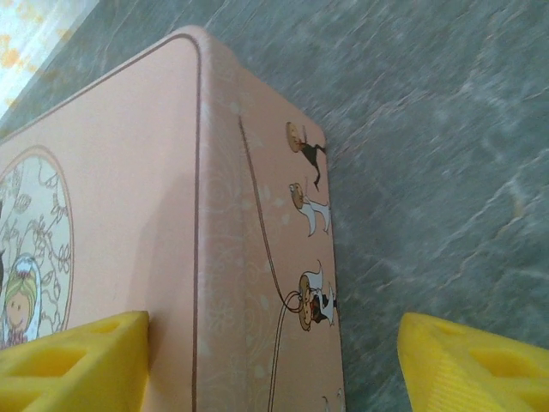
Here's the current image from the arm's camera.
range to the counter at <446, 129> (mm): 138
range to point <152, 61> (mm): 110
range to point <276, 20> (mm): 201
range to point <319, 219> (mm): 147
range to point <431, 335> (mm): 76
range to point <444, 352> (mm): 69
